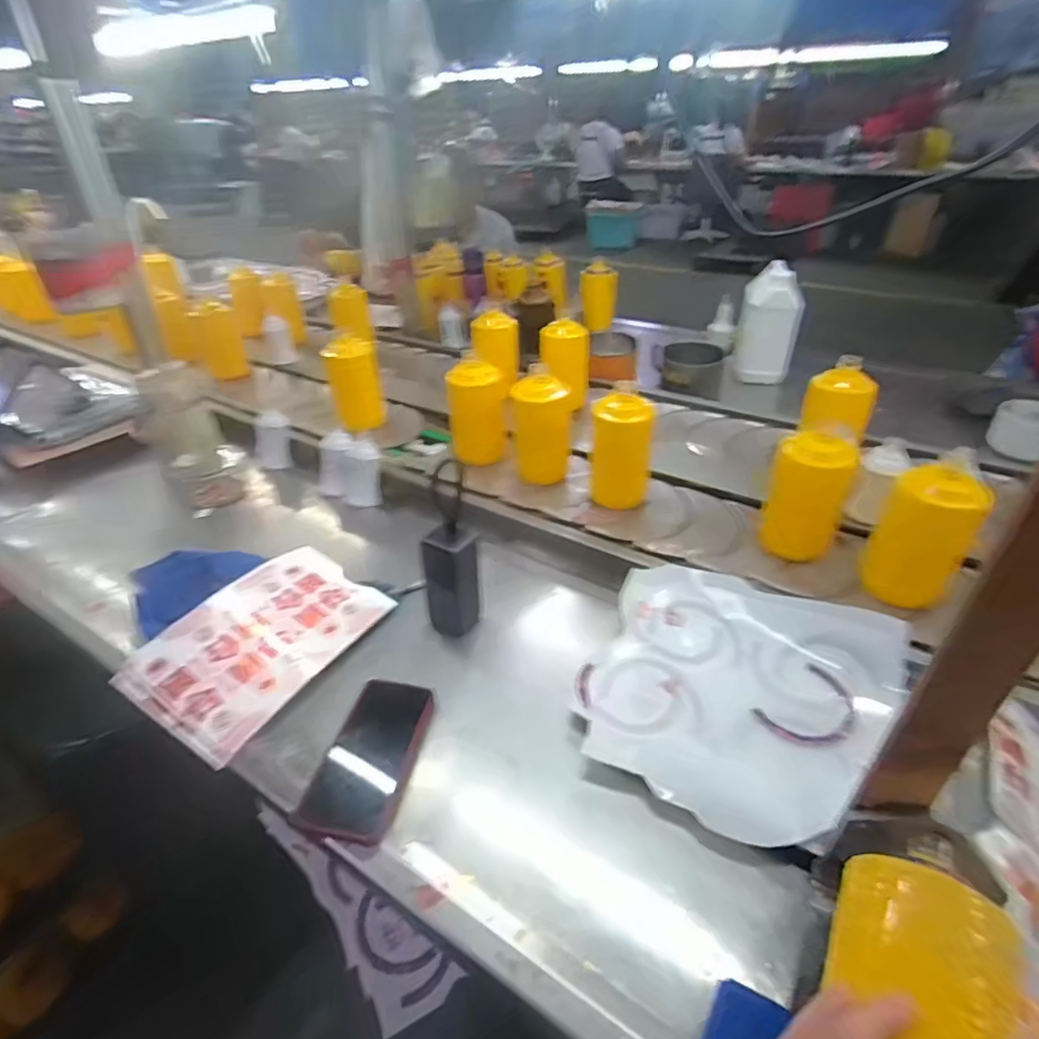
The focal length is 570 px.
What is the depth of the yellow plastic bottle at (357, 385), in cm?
108.5
